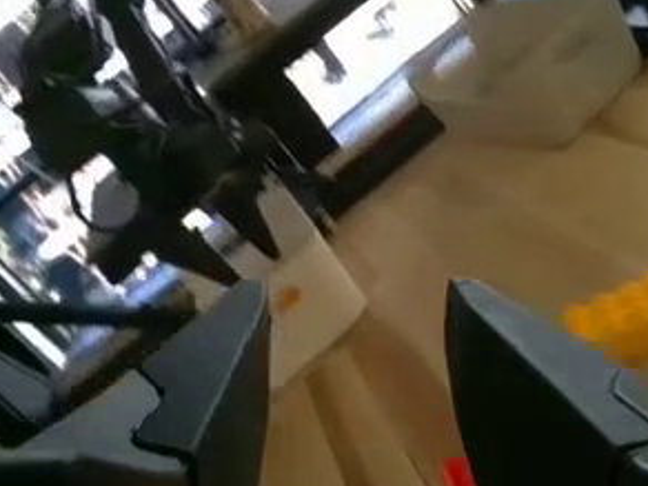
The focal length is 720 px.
How far back from pixel 196,429 is pixel 143,200 along the optical axis? Report lengths in m. Roughly is fine.
Answer:
about 0.48 meters
Tell me how much more distant pixel 400,265 is than pixel 96,118. Report lengths in m. Roughly is fine.
Answer:
about 0.12 meters
Judging from the image, how far is pixel 196,429 from pixel 216,167? Report lengths in m. Roughly is fine.
Answer:
about 0.52 meters
Of the two, pixel 216,167 and pixel 575,265, which is closest to the camera?
Answer:
pixel 575,265
Give me the range from the camera to pixel 167,460. Report lengths in m. Roughly is fine.
Answer:
about 0.06 meters
